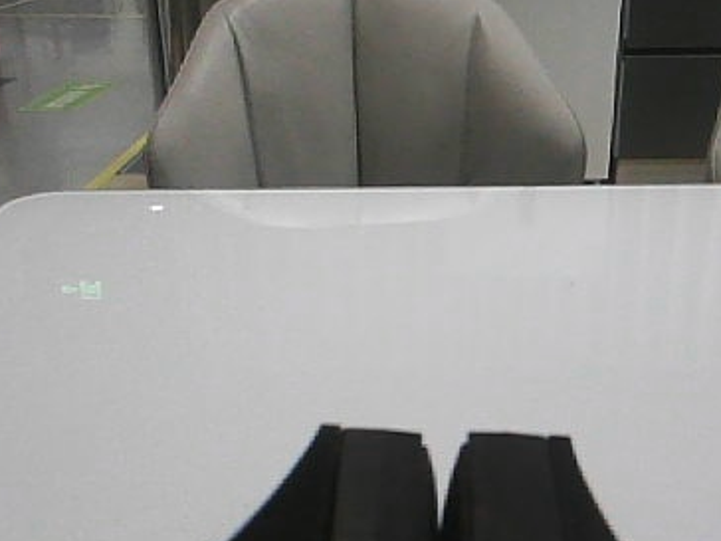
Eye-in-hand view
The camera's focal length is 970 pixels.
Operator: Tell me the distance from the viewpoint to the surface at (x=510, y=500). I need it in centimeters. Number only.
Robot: 9.9
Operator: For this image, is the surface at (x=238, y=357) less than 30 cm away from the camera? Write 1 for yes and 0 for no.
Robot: 0
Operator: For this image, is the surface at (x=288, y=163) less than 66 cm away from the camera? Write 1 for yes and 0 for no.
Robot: 0
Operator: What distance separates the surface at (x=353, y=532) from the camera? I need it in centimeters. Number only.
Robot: 9.6
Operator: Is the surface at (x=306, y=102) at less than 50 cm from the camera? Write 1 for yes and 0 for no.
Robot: 0
